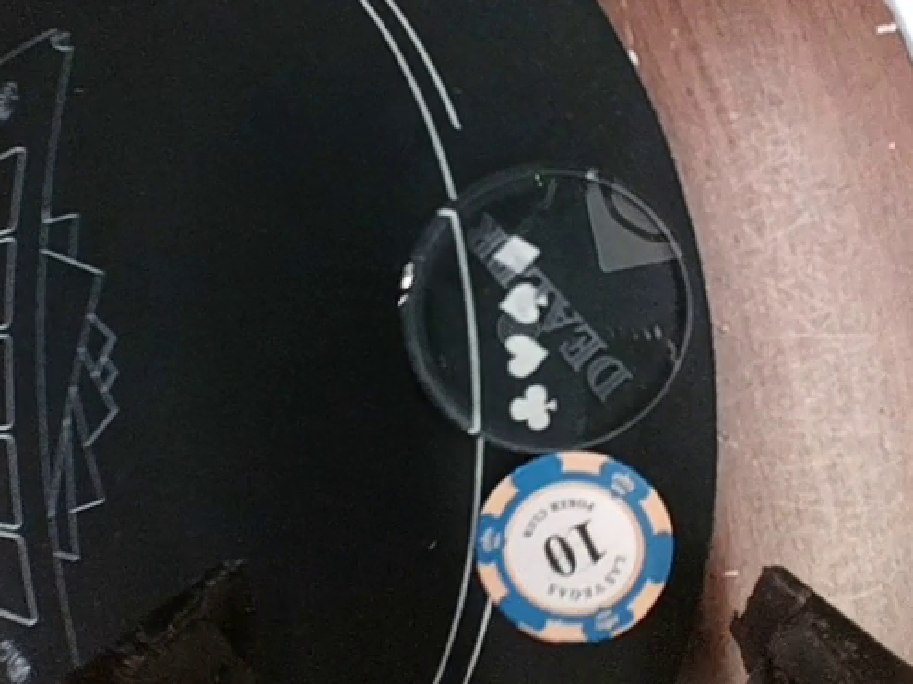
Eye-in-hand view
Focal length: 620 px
<question>Give the horizontal offset in the image from the fingertips to the blue poker chip. Reply in plain English.</question>
<answer>About 1.5 cm right, I think.</answer>
<question>how much further forward from the jaw tips to the blue poker chip
Reply in plain English.</question>
<answer>Looks like 2.3 cm.</answer>
